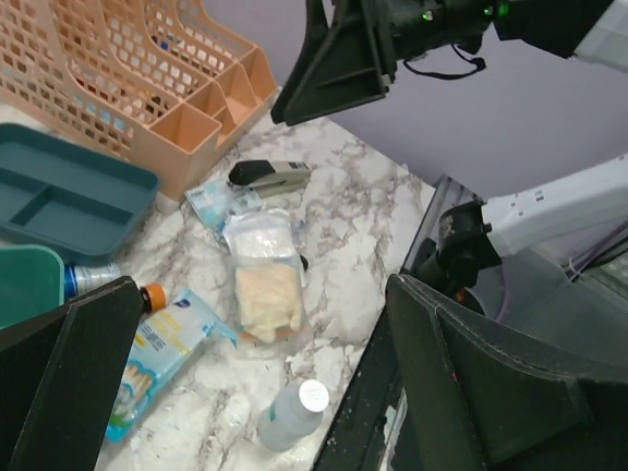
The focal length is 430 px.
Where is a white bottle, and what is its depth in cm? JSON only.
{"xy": [292, 417], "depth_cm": 37.1}
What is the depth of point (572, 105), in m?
0.682
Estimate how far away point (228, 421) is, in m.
0.423
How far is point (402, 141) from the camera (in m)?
0.849
